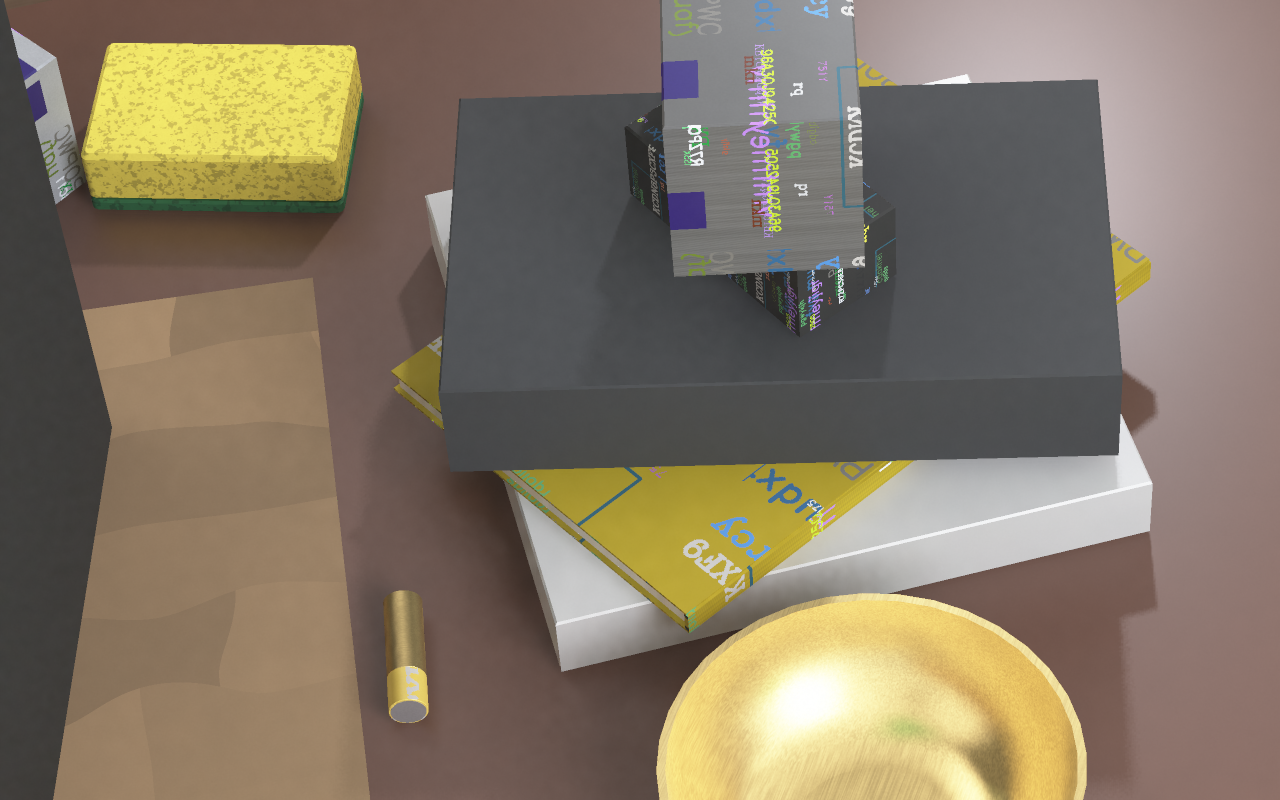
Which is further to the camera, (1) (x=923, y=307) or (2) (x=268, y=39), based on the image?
(2) (x=268, y=39)

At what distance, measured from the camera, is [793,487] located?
137.9cm

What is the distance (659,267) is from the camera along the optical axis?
139.2 cm

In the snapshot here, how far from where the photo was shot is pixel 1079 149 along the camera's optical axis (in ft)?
4.652

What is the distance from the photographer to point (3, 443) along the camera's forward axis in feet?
4.232

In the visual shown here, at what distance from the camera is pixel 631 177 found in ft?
4.619

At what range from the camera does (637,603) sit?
1362 mm

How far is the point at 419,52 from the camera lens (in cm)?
159.6

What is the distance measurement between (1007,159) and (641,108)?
0.140m

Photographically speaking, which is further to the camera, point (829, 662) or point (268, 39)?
point (268, 39)

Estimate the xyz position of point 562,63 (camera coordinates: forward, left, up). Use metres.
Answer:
(1.586, 0.032, 0.139)

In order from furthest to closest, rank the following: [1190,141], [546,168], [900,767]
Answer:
[1190,141], [546,168], [900,767]

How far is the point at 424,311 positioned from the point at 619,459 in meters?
0.149

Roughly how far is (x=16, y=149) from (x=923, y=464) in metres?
0.345

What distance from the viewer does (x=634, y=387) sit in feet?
4.447

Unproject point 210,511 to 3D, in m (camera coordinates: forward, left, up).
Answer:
(1.439, 0.161, -0.042)

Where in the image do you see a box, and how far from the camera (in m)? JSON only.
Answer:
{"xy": [718, 368], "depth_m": 1.358}

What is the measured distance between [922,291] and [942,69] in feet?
0.714
